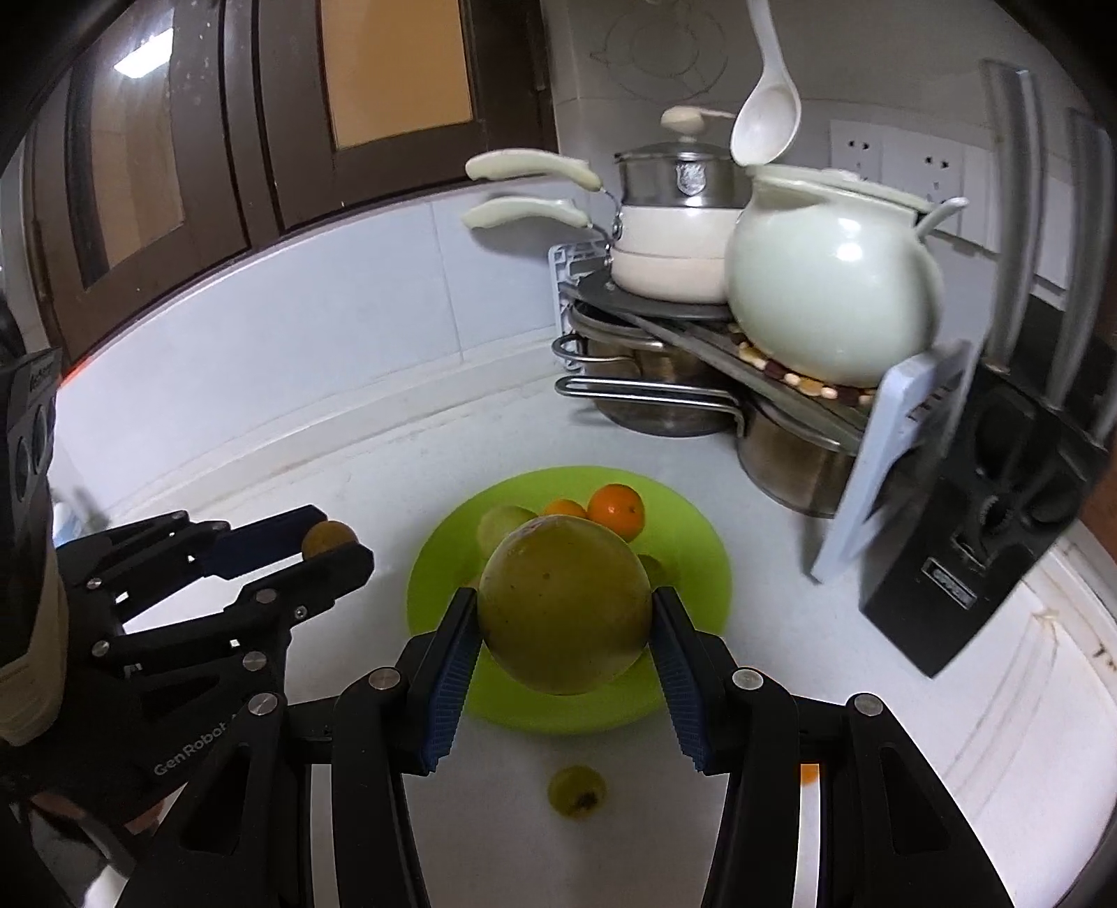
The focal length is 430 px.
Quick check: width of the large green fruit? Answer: Looks like 44 millimeters.
